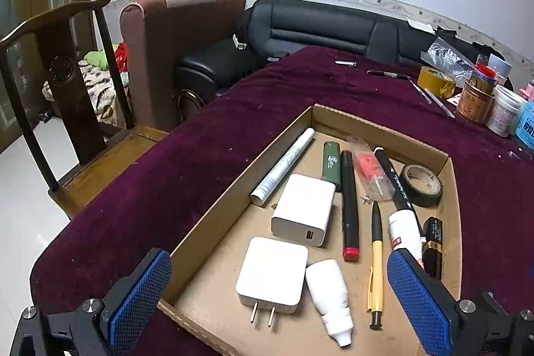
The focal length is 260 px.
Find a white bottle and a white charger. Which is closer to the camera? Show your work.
White bottle: pixel (327, 288), depth ≈ 16.3 cm
White charger: pixel (301, 212), depth ≈ 20.8 cm
Comparison: 16.3 < 20.8
Answer: white bottle
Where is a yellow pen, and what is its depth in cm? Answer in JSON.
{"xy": [375, 282], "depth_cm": 18.3}
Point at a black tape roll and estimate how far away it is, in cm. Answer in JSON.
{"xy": [429, 195], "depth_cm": 24.8}
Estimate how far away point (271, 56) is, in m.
1.437
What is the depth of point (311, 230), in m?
0.203
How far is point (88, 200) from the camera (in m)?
0.558
